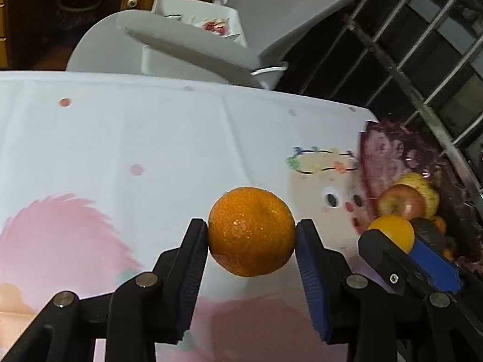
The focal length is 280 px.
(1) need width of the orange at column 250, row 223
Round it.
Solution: Close to 4cm.
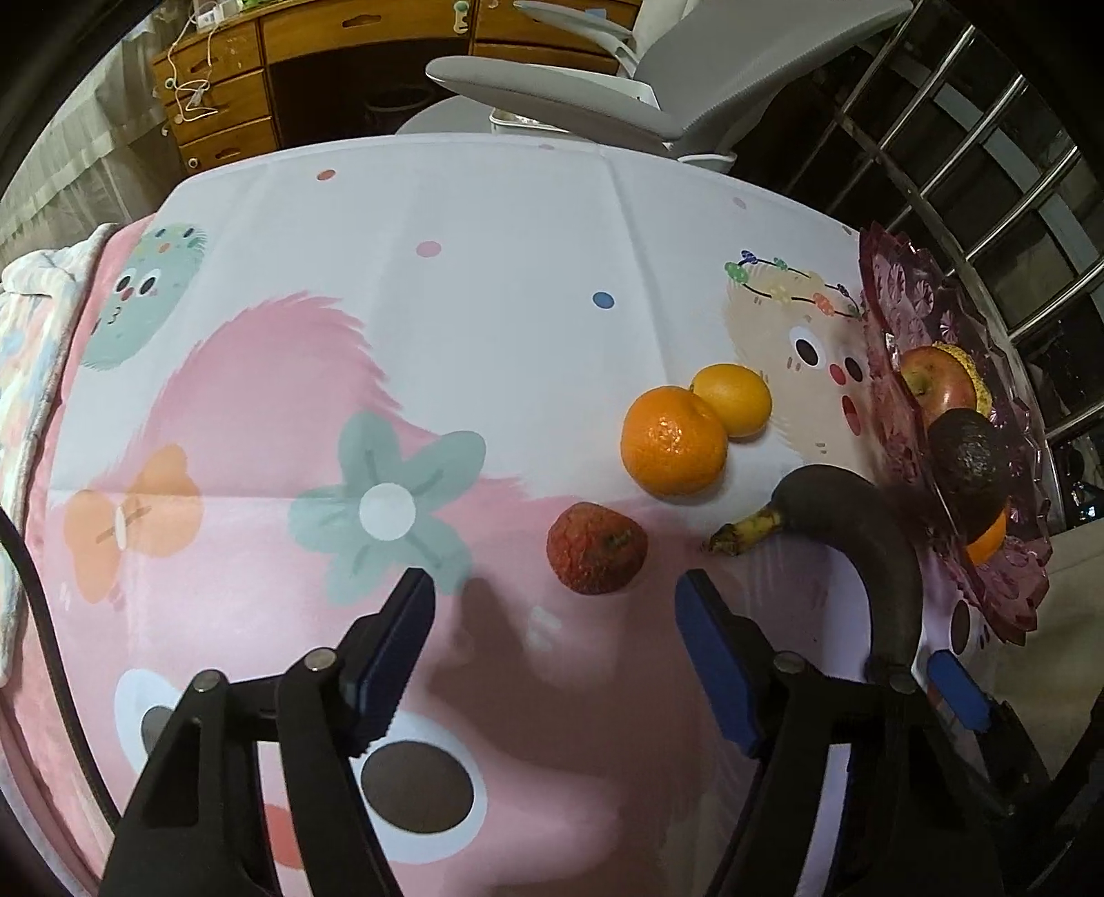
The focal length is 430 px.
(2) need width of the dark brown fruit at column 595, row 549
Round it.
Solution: Close to 3cm.
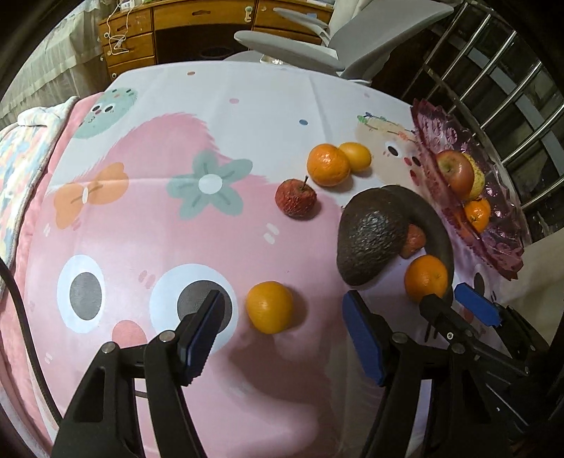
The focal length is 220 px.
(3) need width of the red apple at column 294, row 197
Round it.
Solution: Close to 3cm.
